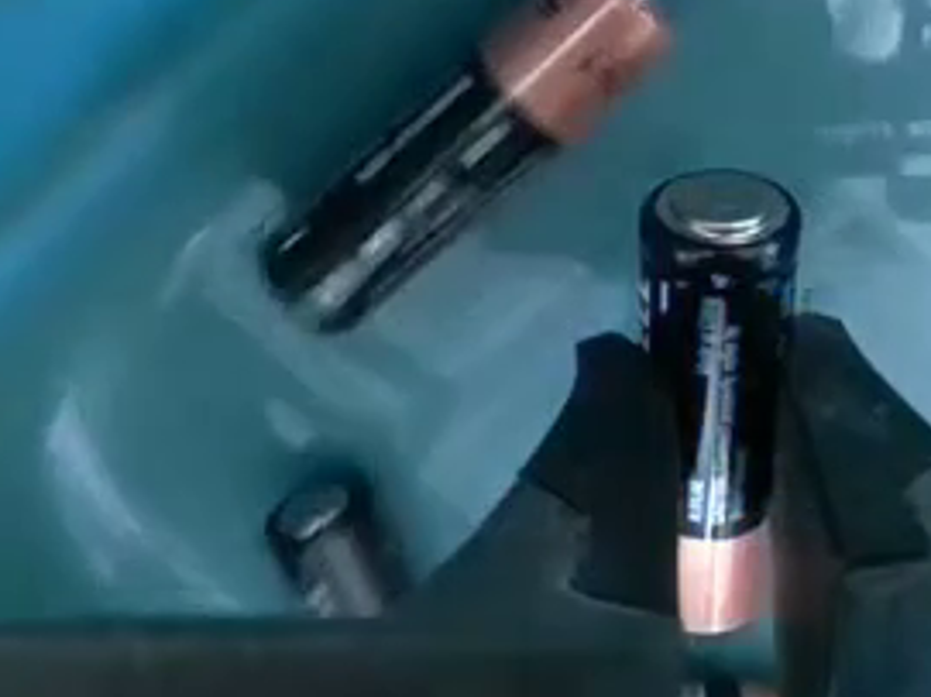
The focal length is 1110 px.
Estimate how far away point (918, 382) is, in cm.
12.9
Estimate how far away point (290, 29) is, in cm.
11.6
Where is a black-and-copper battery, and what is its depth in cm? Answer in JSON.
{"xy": [582, 42], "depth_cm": 10.5}
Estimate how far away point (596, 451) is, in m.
0.08
